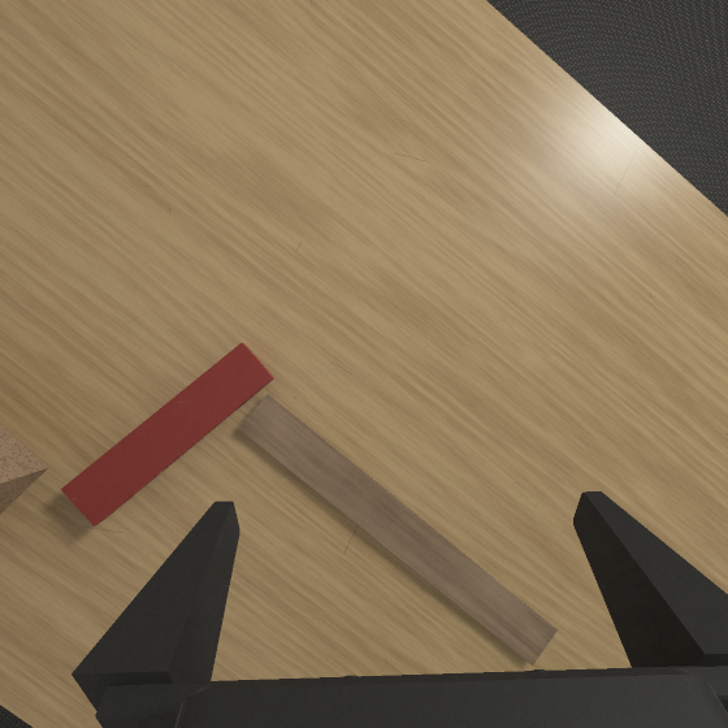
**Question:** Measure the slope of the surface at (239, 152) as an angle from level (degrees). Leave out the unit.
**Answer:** 0

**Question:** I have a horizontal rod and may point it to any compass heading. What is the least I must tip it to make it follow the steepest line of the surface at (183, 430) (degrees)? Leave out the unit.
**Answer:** 0

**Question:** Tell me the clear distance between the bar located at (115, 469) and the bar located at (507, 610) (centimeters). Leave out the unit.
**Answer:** 0.5

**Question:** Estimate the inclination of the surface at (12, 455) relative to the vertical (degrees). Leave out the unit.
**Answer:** 0

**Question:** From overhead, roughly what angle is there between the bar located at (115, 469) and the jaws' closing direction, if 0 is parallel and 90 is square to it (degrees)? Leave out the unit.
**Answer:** 39

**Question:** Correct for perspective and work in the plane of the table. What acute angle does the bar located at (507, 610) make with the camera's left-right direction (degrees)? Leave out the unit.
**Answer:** 40

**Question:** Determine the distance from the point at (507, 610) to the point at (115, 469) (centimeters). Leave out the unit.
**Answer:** 26.5

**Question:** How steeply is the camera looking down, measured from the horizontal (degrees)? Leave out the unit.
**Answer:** 83

